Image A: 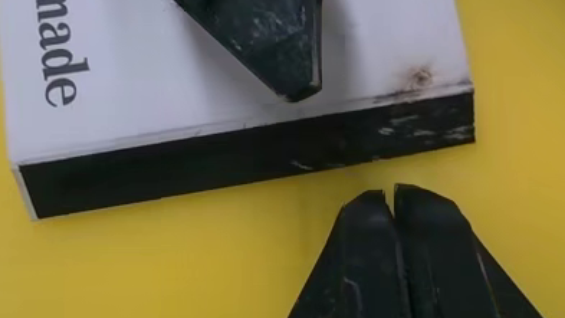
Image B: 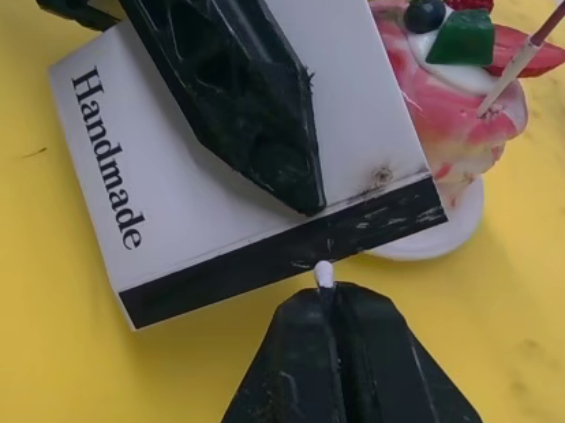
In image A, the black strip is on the left.
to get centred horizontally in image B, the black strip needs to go left.
